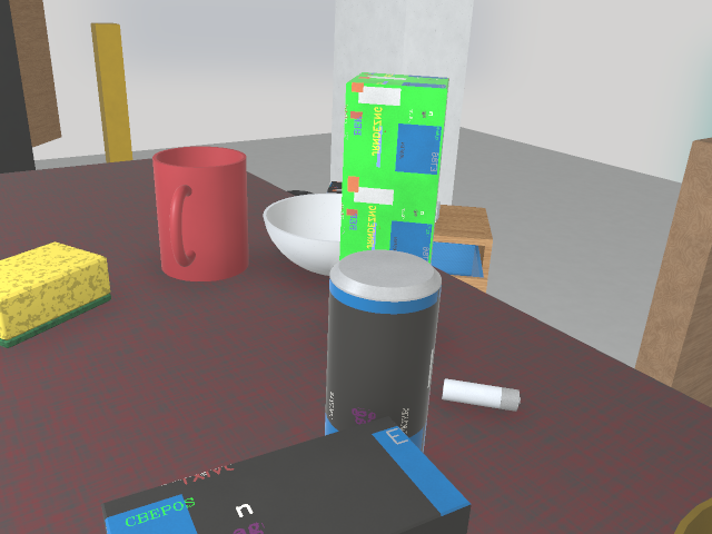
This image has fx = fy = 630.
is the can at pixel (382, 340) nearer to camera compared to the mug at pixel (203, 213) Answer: yes
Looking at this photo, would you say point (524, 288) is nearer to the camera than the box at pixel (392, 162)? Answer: no
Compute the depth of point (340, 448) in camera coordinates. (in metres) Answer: 0.272 meters
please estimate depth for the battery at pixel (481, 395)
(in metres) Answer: 0.419 meters
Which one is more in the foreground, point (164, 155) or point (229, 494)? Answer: point (229, 494)
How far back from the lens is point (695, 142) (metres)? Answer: 1.546 meters
